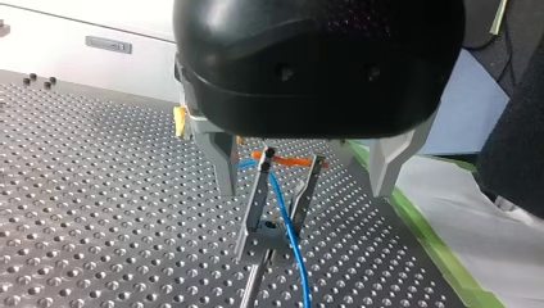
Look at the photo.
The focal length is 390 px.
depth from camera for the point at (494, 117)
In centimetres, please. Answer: approx. 95.1 centimetres
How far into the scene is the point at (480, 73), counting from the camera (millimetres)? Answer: approx. 1046 millimetres
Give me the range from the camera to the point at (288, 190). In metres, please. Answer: approx. 0.519 metres
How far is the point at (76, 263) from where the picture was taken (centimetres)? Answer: approx. 30.9 centimetres
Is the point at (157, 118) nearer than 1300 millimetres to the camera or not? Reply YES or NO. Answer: YES
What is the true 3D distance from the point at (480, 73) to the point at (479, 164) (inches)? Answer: approx. 13.2 inches
